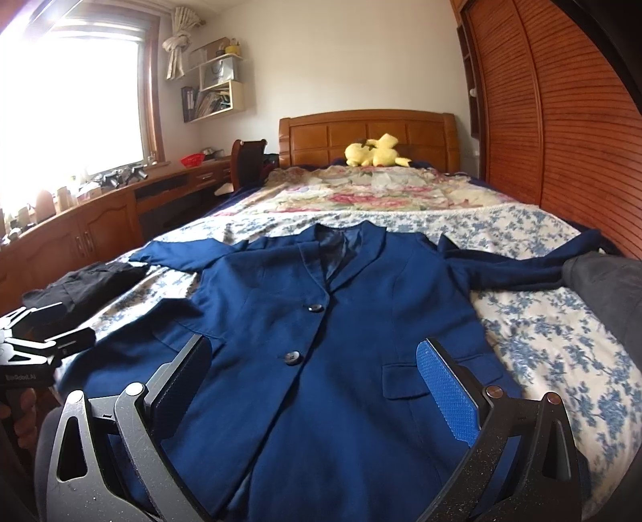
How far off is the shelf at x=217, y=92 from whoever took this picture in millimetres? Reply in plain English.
1673 millimeters or so.
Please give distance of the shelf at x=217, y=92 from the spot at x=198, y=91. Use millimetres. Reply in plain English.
approx 228 millimeters
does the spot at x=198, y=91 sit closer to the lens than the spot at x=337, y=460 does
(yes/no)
no
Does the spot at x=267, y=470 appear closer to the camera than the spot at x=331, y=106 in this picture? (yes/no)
yes
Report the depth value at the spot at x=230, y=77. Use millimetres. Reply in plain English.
The depth is 1579 millimeters.
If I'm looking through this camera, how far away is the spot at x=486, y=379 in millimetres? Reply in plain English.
The camera is 183 millimeters from the spot at x=486, y=379.
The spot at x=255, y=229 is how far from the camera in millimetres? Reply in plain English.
Approximately 747 millimeters.
